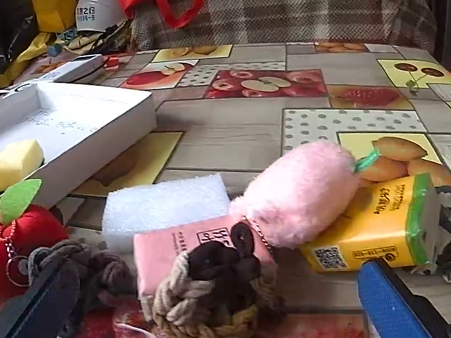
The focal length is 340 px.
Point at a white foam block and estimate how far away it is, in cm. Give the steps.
Position in the image: (162, 208)
Opposite edges: (102, 233), (221, 180)
Size in pixels = √((221 - 102)² + (233 - 180)²) = 130 px
Physical size ≈ 9.4 cm
Depth = focal length · physical size / size in pixels = 340 · 9.4 / 130 = 24.6 cm
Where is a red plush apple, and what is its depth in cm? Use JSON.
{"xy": [4, 246], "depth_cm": 16.2}
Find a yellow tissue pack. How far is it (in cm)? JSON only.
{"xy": [374, 229], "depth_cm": 15.3}
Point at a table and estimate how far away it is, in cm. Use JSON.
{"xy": [331, 110], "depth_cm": 36.9}
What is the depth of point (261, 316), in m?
0.166
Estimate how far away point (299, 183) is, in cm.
16.3
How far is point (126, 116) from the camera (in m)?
0.324
